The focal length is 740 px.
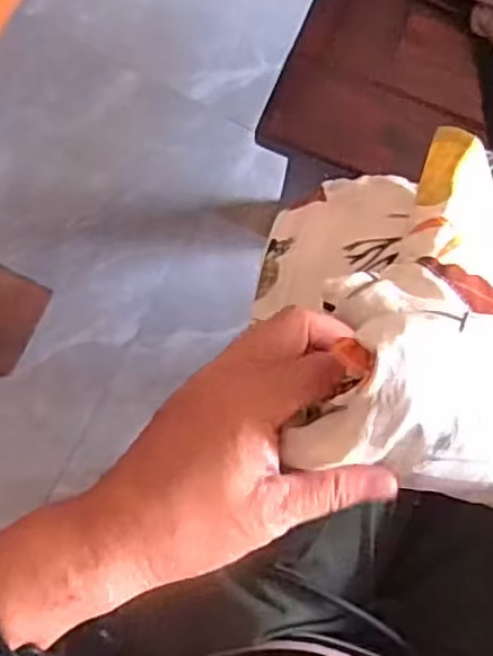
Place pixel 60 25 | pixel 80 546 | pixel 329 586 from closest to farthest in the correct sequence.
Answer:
pixel 80 546 < pixel 329 586 < pixel 60 25

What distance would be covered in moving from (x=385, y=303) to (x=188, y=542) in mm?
139

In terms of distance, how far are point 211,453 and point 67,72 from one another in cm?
87.2

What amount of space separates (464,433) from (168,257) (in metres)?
0.79

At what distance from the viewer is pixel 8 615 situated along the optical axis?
269mm

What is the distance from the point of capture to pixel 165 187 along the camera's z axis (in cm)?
101.2

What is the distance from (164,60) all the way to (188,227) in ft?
0.82

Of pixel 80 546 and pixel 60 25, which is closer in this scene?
pixel 80 546

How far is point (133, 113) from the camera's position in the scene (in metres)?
1.06

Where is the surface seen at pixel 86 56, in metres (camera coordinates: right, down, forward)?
(-0.222, -0.379, 1.032)

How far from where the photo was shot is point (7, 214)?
100.8 centimetres

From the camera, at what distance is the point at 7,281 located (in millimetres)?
845

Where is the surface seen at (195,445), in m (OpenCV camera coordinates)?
(-0.019, 0.046, 0.290)

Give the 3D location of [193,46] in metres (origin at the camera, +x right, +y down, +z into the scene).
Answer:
(-0.076, -0.411, 1.070)

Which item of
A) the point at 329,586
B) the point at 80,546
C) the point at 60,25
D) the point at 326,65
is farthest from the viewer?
the point at 60,25

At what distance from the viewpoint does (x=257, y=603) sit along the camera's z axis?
0.39m

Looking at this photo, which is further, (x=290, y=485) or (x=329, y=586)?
(x=329, y=586)

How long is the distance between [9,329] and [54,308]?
0.287 ft

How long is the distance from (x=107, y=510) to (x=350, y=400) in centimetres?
10.3

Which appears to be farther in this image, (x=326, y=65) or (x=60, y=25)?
(x=60, y=25)

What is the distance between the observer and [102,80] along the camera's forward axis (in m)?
1.04

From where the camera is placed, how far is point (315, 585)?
39.7 cm

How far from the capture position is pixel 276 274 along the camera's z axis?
0.42 m
